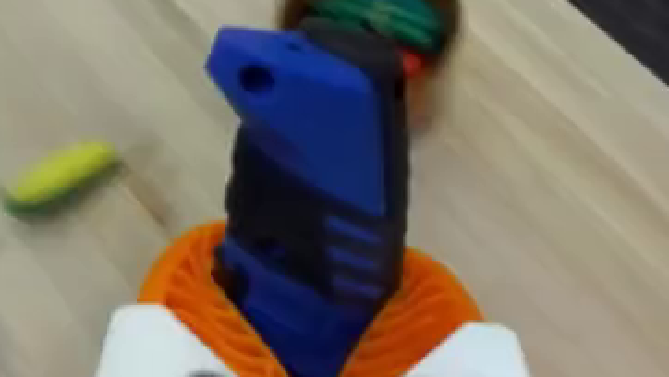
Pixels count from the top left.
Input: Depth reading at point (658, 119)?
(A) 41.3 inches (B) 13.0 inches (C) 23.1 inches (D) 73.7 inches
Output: C
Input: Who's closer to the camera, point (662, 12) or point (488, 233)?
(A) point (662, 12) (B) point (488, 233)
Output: B
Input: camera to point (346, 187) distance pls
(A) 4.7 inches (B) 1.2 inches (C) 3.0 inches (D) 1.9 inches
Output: A
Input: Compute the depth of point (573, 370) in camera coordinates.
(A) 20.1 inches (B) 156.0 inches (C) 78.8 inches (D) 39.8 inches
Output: A
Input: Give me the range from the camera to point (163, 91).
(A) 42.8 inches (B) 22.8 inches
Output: B
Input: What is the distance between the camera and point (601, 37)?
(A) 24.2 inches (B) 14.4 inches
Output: A
